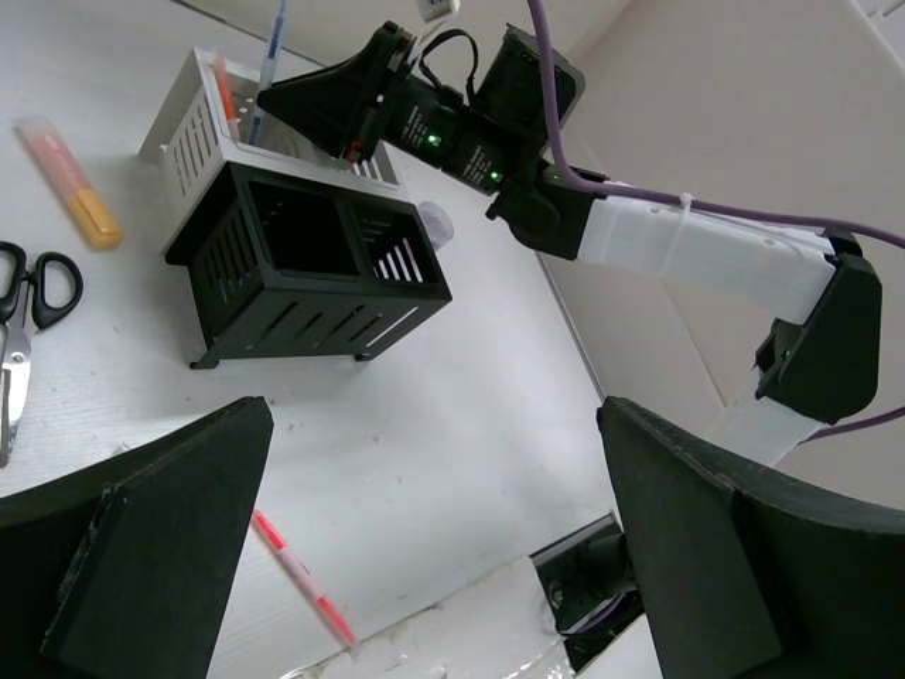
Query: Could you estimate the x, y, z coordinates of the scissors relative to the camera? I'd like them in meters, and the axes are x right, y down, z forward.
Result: (-0.298, -0.045, 0.378)
